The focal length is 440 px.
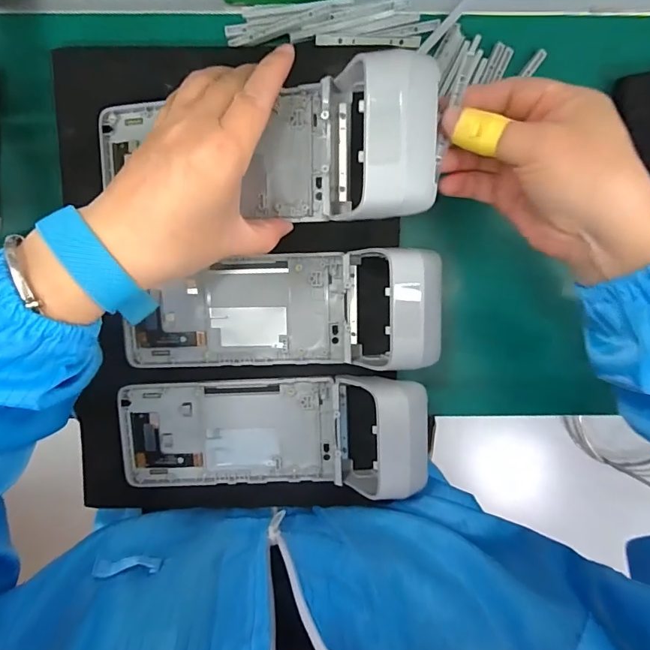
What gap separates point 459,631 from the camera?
0.668ft

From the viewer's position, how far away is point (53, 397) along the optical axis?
0.203 meters

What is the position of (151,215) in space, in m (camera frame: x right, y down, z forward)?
(-0.084, -0.052, 0.209)

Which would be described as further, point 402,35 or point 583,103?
point 402,35

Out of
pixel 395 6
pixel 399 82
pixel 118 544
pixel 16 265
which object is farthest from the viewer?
pixel 395 6

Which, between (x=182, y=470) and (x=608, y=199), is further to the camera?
(x=182, y=470)

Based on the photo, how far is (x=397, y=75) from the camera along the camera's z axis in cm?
22.1

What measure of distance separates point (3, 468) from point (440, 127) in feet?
1.034

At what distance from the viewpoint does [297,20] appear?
0.306m

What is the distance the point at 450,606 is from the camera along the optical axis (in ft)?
0.701

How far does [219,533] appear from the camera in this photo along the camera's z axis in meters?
0.293

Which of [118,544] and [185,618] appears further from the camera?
[118,544]

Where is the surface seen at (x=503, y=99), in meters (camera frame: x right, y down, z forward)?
(0.102, -0.129, 0.261)

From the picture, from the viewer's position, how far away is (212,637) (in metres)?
0.203

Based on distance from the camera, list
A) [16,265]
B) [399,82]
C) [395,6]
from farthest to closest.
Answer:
[395,6], [399,82], [16,265]

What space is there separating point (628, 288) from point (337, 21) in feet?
0.831

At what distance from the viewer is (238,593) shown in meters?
0.232

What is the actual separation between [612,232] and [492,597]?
0.613ft

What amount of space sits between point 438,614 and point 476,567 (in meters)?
0.034

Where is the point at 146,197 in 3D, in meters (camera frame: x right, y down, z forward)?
(-0.086, -0.061, 0.208)

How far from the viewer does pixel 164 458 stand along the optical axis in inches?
13.09

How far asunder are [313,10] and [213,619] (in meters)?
0.374

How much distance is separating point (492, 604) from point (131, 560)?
199mm
